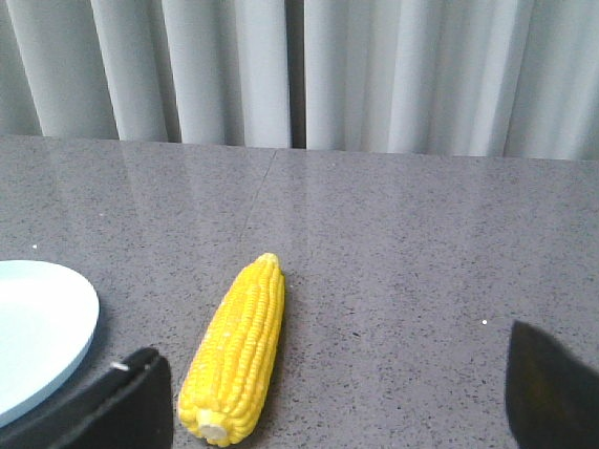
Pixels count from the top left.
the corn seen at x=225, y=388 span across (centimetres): 4.9
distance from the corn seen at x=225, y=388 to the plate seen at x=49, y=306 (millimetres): 203
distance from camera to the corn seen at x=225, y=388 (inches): 12.1
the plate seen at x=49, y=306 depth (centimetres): 42.2
